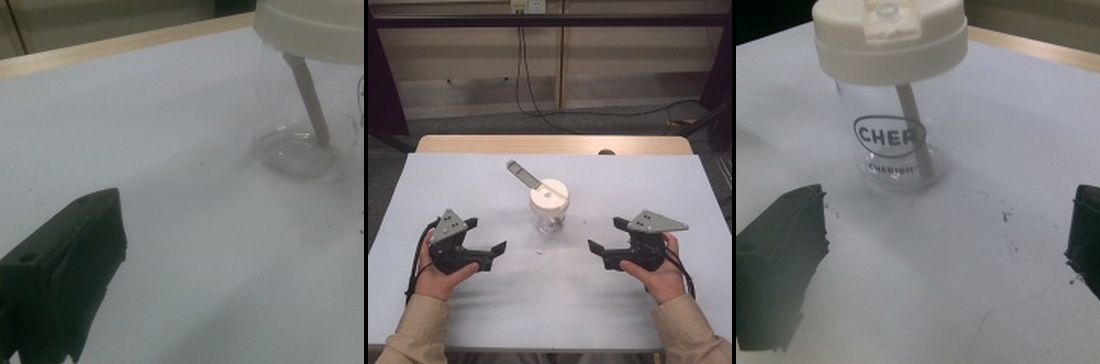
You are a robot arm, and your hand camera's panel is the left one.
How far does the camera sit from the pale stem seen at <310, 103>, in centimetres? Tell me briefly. Around 17.5 centimeters.
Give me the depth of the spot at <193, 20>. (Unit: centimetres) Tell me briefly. Maybe 167.7 centimeters.
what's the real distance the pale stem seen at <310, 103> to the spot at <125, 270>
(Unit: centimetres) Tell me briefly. Straight line: 13.3 centimeters.
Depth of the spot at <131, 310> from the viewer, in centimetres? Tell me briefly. Somewhere near 15.5 centimeters.
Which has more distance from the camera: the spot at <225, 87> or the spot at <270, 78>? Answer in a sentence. That would be the spot at <225, 87>.
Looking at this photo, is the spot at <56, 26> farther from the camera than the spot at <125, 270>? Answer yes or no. Yes
